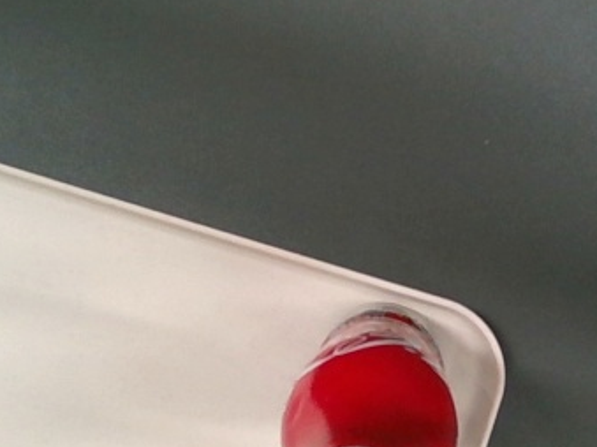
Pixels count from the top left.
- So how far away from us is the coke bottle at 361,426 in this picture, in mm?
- 152 millimetres
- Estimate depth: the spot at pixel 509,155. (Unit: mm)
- 288 millimetres
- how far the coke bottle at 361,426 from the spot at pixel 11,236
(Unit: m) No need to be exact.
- 0.22 metres
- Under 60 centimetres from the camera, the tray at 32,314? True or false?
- true
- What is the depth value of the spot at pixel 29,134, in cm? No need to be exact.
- 32 centimetres
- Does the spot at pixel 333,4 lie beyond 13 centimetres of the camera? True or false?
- true
